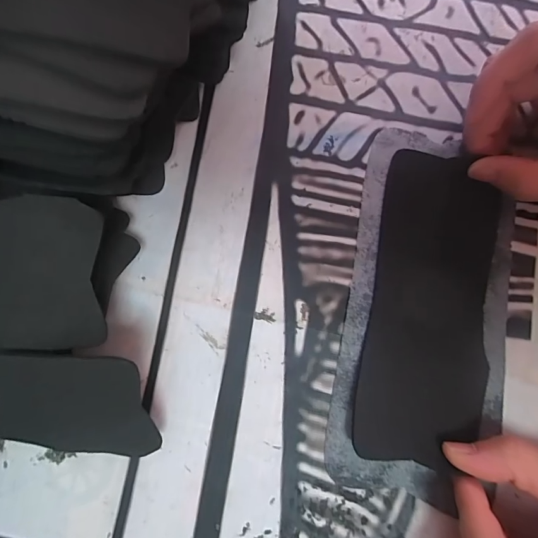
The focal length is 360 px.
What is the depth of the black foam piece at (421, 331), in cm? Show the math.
Opposite edges: (454, 158), (408, 461)
Actual size ≈ 18.9 cm
Size in the image = √((454 − 408)² + (461 − 158)²) = 306 px
Distance = focal length × actual size / size in the image = 360 × 18.9 / 306 = 22.2 cm
